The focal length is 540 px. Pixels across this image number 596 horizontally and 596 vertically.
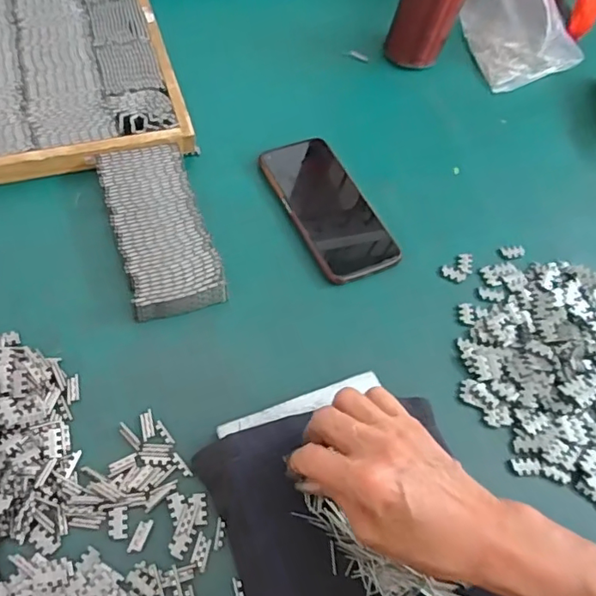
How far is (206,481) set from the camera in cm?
38.5

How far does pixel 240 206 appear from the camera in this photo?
20.79 inches

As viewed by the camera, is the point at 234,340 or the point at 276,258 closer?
the point at 234,340

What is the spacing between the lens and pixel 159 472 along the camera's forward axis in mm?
382

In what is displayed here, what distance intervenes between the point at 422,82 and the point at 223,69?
231mm

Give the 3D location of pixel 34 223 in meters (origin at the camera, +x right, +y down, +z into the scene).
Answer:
(-0.252, -0.072, 0.489)

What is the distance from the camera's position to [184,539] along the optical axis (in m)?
0.364

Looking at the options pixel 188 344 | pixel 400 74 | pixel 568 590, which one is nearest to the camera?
pixel 568 590

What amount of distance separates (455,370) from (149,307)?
0.859 feet

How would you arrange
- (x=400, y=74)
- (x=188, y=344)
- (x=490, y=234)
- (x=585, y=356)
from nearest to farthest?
(x=188, y=344) < (x=585, y=356) < (x=490, y=234) < (x=400, y=74)

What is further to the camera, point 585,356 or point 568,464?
point 585,356

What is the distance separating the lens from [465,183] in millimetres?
592

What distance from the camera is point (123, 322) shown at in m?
0.444

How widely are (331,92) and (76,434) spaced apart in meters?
0.457

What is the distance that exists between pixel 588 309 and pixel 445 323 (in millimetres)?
128

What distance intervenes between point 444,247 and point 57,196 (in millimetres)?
374

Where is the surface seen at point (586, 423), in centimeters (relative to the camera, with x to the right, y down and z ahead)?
(22.4, 10.1, 46.8)

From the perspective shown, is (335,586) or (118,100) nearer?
(335,586)

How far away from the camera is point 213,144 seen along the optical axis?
55.5 cm

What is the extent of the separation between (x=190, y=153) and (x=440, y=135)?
26.8cm

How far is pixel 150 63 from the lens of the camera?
1.868ft

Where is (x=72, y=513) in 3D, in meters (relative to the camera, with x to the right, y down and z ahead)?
(-0.158, 0.150, 0.354)

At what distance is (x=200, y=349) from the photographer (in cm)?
44.3
